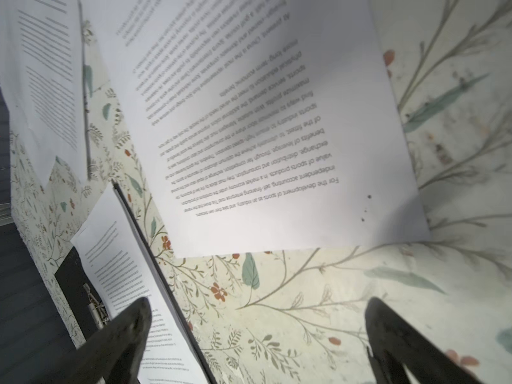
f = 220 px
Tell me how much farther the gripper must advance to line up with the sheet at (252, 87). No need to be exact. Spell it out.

Eight centimetres.

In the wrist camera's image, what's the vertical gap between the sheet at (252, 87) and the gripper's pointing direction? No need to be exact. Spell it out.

Eight centimetres up.

